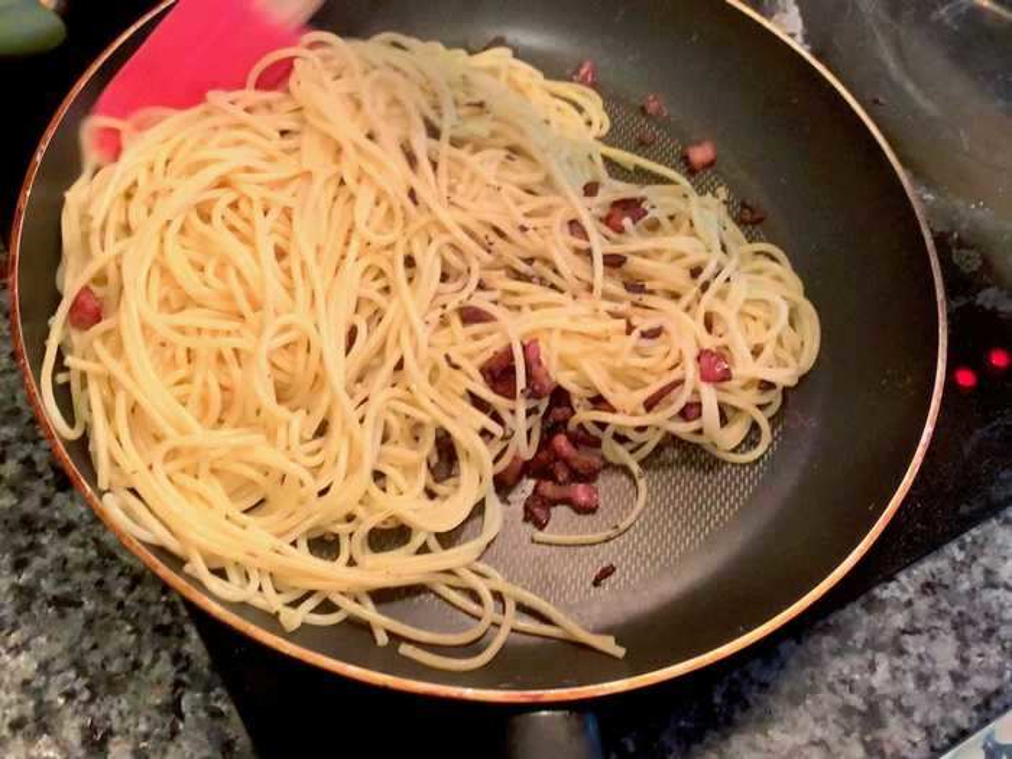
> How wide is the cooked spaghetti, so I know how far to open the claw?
About 22.0 cm
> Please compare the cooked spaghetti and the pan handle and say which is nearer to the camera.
The pan handle
